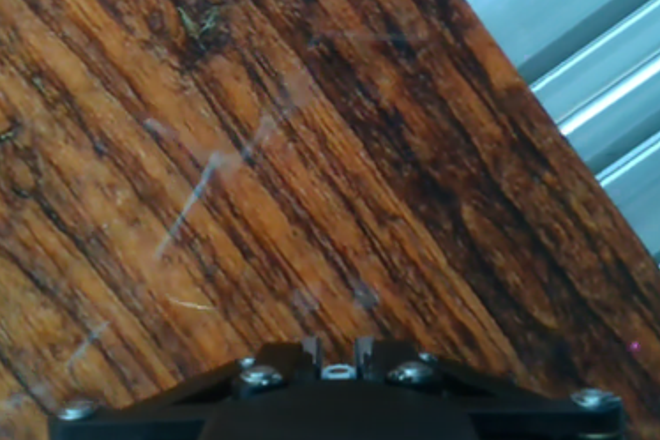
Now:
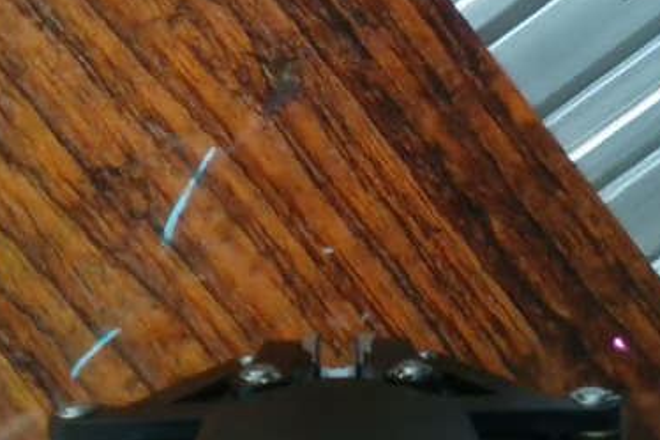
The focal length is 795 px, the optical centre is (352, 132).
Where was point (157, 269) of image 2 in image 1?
[47, 259]
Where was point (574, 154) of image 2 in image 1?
[566, 127]
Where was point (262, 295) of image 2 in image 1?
[176, 294]
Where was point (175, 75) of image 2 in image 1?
[71, 20]
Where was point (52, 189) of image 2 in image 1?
out of view
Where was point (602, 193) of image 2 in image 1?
[599, 177]
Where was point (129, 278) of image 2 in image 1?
[14, 269]
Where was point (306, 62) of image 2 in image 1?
[234, 7]
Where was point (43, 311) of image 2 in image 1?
out of view
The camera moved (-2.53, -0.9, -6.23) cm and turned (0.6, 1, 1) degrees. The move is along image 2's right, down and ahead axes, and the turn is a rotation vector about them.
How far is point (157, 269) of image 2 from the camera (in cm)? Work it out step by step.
Same point in image 1: (47, 259)
Lens distortion: small
Without the rotation = (47, 259) rotated by (-0.6, -1, -1) degrees = (33, 274)
Shift in x = 33 - 157 = -124 px
Pixels from centre = 33 - 352 = -319 px
Depth = (focal length * move right - pixels from centre * move ahead) / shift = (795 * (-2.53) - (-319) * (-6.23)) / (-124) = (-2011.35 - 1987.37) / (-124) = -3998.72 / (-124) = 32.2 cm
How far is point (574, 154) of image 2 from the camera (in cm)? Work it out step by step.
Same point in image 1: (566, 127)
Lens distortion: small
Without the rotation = (566, 127) rotated by (-0.6, -1, -1) degrees = (551, 132)
Shift in x = 551 - 574 = -23 px
Pixels from centre = 551 - 352 = 199 px
Depth = (focal length * move right - pixels from centre * move ahead) / shift = (795 * (-2.53) - 199 * (-6.23)) / (-23) = (-2011.35 - (-1239.77)) / (-23) = -771.58 / (-23) = 33.5 cm
